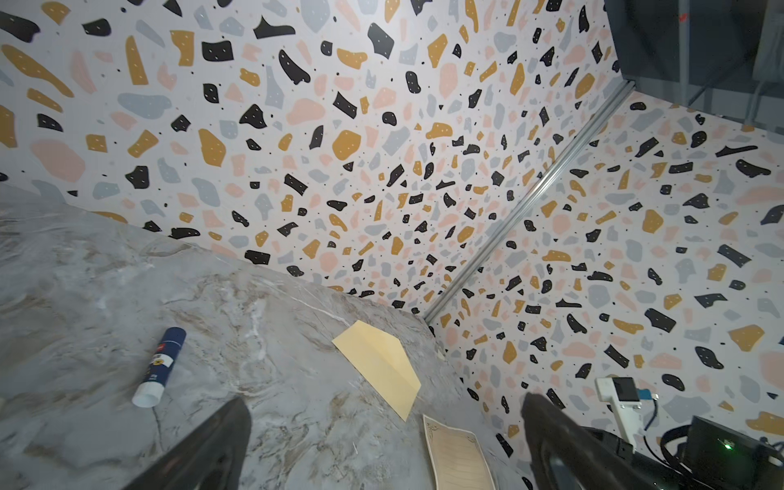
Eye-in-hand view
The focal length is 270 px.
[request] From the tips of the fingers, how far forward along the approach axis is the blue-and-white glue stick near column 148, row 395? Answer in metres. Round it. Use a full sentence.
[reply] Counting only the direction the gripper points, the blue-and-white glue stick near column 148, row 395 is ahead of the jaw tips by 0.15 metres.
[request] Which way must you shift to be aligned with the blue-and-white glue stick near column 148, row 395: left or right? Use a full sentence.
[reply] Horizontally, the blue-and-white glue stick near column 148, row 395 is offset from the gripper to the left.
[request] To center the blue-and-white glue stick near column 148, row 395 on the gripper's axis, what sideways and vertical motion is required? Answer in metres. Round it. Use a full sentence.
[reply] In the gripper's frame, pointing the fingers straight at the blue-and-white glue stick near column 148, row 395 calls for a shift of 0.26 metres to the left and 0.18 metres down.
